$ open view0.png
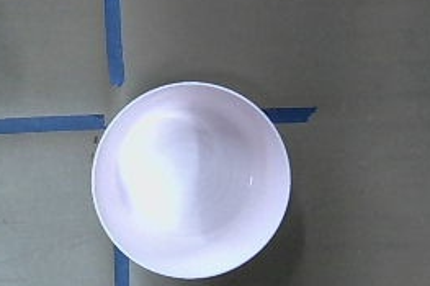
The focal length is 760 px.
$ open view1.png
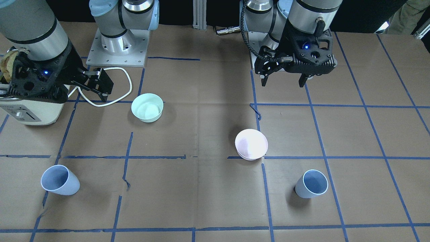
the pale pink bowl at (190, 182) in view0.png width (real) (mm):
120
